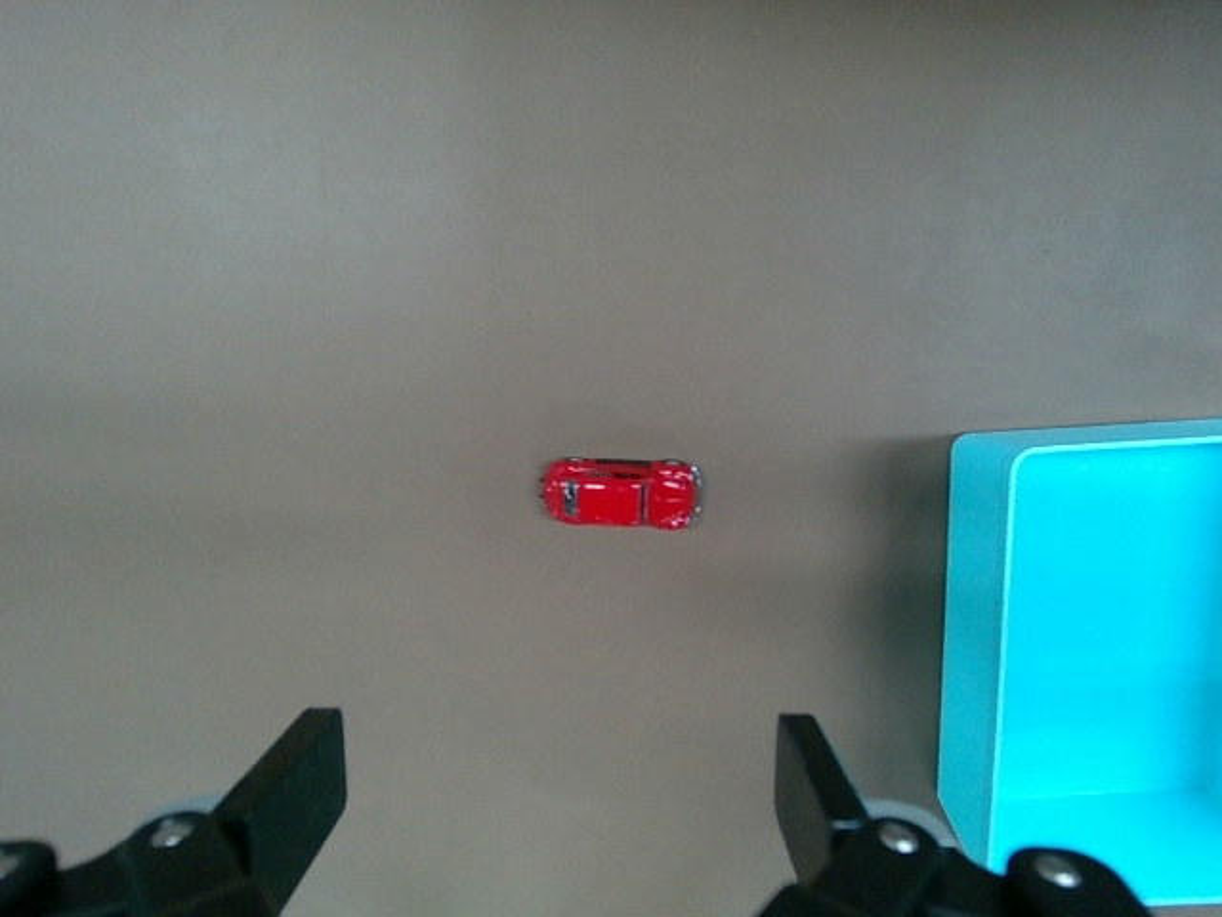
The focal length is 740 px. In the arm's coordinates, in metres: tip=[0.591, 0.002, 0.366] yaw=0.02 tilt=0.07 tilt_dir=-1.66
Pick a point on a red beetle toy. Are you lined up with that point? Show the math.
Red beetle toy: pixel (587, 491)
Where the gripper would land: (598, 451)
Gap right in the picture ≈ -0.008 m
Gap up in the picture ≈ -0.023 m
Picture right, in the arm's axes = (cos(yaw), sin(yaw)) = (cos(0.02), sin(0.02)) = (1.000, 0.020)
Picture up, in the arm's axes = (-sin(yaw), cos(yaw)) = (-0.020, 1.000)
Move = gap right · picture right + gap up · picture up = -0.008 · (1.000, 0.020) + (-0.023) · (-0.020, 1.000) = (-0.008, -0.023) m
Target = tip + move = (0.591, 0.002) + (-0.008, -0.023) = (0.583, -0.021) m
Length of the move = √((-0.008)² + (-0.023)²) = 0.024 m
Lined up (within 0.02 m)? 0.024 ≥ 0.02, so no
